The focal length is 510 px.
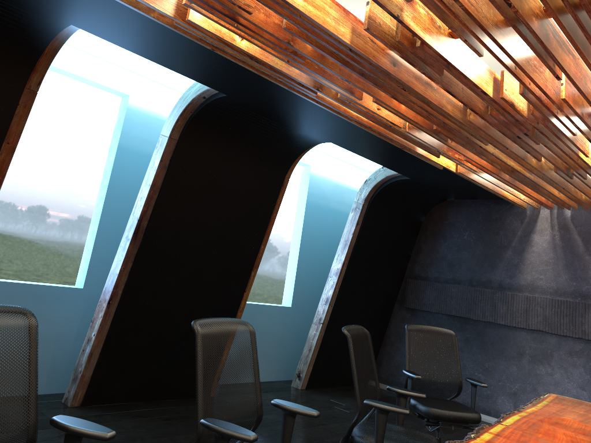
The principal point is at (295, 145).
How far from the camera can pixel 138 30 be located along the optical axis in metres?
3.61

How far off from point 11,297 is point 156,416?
1.83m

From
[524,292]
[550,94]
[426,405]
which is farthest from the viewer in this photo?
[524,292]

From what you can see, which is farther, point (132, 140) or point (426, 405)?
point (132, 140)

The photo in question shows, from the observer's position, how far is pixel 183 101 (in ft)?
16.4

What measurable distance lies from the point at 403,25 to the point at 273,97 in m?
1.98

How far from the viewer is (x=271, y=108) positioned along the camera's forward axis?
487 centimetres

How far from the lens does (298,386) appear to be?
7130mm

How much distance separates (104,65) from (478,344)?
627 centimetres

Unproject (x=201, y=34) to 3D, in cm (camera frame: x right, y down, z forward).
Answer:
(-60, -71, 322)

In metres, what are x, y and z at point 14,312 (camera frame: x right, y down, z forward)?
(-1.18, 0.70, 2.13)

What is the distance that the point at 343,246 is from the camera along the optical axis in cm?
729

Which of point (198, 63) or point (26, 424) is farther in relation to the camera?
point (198, 63)

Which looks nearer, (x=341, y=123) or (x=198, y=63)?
(x=198, y=63)

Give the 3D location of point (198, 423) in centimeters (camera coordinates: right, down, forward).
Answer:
(-47, 134, 244)

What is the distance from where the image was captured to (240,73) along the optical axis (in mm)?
4119

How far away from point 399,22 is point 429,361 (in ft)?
12.1

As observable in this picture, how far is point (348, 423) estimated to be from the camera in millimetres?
5753

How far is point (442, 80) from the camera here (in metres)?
3.46

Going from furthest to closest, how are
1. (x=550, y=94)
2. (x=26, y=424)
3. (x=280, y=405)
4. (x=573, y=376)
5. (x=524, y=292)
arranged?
(x=524, y=292) → (x=573, y=376) → (x=550, y=94) → (x=280, y=405) → (x=26, y=424)

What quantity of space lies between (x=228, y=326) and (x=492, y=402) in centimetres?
563

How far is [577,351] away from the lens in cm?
640

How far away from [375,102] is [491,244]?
457cm
